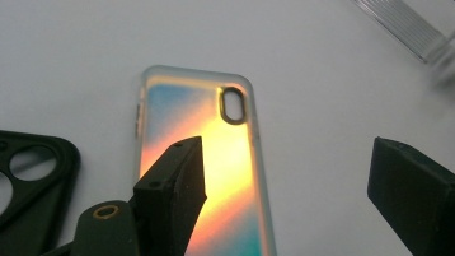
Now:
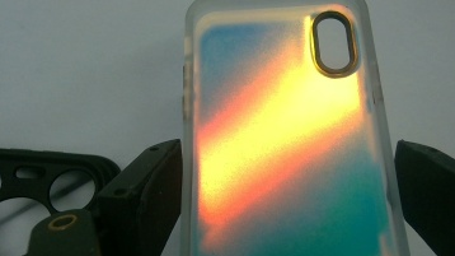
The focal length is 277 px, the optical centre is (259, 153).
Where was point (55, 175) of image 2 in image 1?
[17, 148]
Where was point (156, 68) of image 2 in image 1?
[116, 75]
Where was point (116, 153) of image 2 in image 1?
[75, 139]
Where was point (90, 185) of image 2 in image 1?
[49, 163]
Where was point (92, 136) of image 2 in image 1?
[52, 124]
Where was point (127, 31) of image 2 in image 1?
[90, 43]
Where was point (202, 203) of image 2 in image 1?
hidden
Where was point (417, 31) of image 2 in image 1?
[323, 69]
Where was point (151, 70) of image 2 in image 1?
[111, 76]
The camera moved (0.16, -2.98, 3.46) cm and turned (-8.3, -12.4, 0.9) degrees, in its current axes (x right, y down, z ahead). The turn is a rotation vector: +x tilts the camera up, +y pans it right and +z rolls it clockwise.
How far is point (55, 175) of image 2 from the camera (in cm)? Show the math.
Same point in image 1: (17, 148)
Lens distortion: small
Without the rotation = (17, 148) rotated by (8.3, 12.4, -0.9) degrees = (105, 114)
Disparity in y = 114 − 175 = -61 px
Pixels from centre = 114 − 153 = -39 px
Depth = (focal length × move down − pixels from centre × move ahead) ÷ disparity = (277 × (-2.98) − (-39) × 3.46) ÷ (-61) = (-825.46 − (-134.94)) ÷ (-61) = -690.52 ÷ (-61) = 11.3 cm
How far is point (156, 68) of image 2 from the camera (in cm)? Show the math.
Same point in image 1: (116, 75)
Lens distortion: small
Without the rotation = (116, 75) rotated by (8.3, 12.4, -0.9) degrees = (179, 40)
Disparity in y = 40 − 68 = -28 px
Pixels from centre = 40 − 153 = -113 px
Depth = (focal length × move down − pixels from centre × move ahead) ÷ disparity = (277 × (-2.98) − (-113) × 3.46) ÷ (-28) = (-825.46 − (-390.98)) ÷ (-28) = -434.48 ÷ (-28) = 15.5 cm
